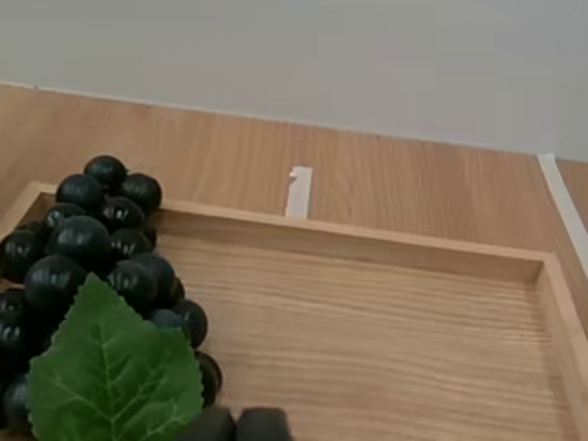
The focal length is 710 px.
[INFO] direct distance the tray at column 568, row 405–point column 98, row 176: 22.9 centimetres.
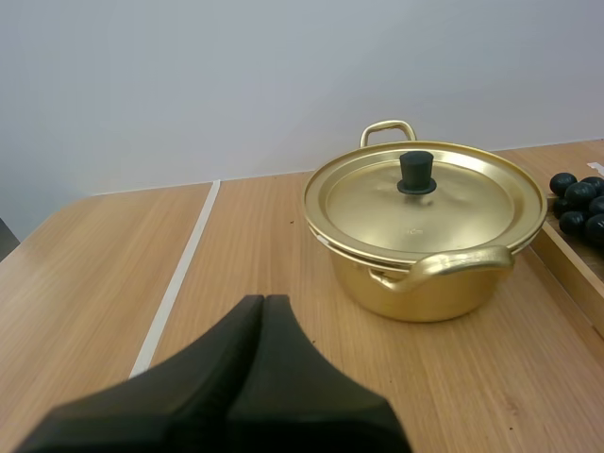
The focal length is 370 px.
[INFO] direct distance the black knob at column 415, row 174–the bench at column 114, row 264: 30.4 centimetres.
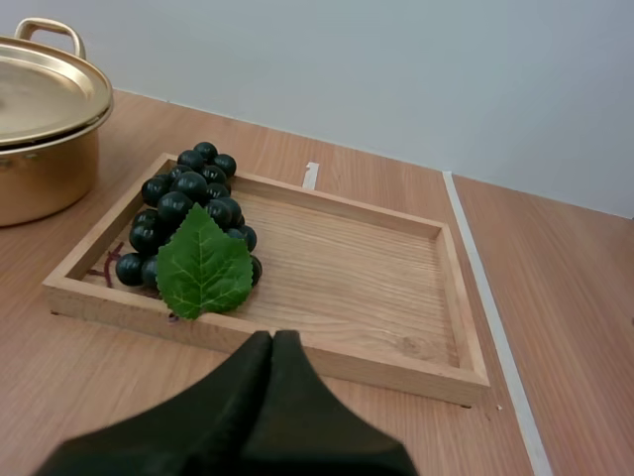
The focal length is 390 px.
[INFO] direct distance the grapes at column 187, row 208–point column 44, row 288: 8.9 centimetres.
